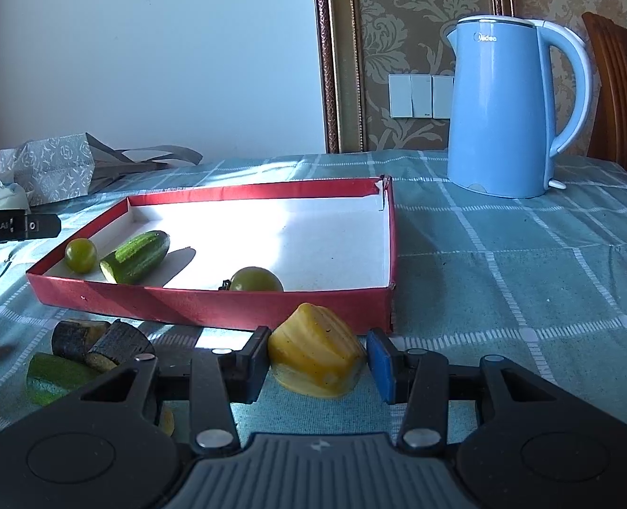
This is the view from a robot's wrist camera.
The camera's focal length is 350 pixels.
How far back from the lens is pixel (490,46)? I need it in m. Tell me briefly. -> About 0.331 meters from the camera.
Need depth of the yellow fruit at pixel (316,352) from the camera. I need it in m. Tell me briefly. -> 0.122 meters from the camera.
How much distance separates the camera from pixel (540,318)? I need it in m. Answer in a sentence. -> I'd say 0.199 meters.
What depth would a depth sensor at the camera report for pixel (37,251)? I need it in m. Tell me briefly. -> About 0.365 meters from the camera.
What depth would a depth sensor at the camera report for pixel (364,323)? I need it in m. Tell me briefly. -> Around 0.199 meters.
Find the depth of pixel (495,17). I need it in m. Answer in a sentence. -> Pixel (495,17) sits about 0.311 meters away.
